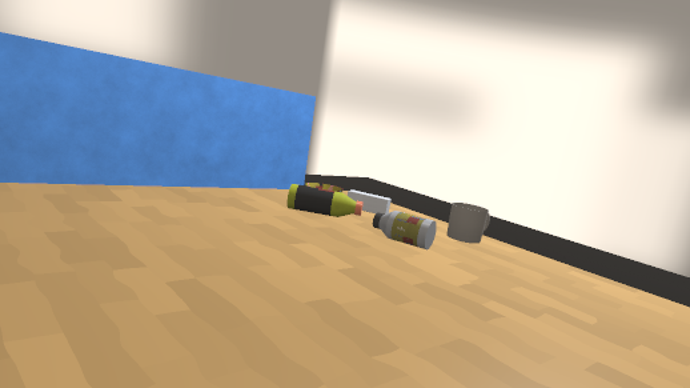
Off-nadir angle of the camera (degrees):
80 deg
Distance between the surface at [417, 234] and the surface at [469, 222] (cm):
17 centimetres
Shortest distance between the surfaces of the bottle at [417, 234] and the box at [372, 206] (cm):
17 centimetres
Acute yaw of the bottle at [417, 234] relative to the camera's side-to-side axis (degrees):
31 deg
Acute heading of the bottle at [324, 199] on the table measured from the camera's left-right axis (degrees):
7 deg
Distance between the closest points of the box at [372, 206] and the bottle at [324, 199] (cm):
9 centimetres
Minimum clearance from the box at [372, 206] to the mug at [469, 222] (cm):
15 centimetres
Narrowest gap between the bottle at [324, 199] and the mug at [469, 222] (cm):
19 centimetres
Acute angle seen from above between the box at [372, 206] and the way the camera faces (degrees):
69 deg
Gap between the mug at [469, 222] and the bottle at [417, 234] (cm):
11 centimetres
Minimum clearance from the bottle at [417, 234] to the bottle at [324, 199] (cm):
7 centimetres
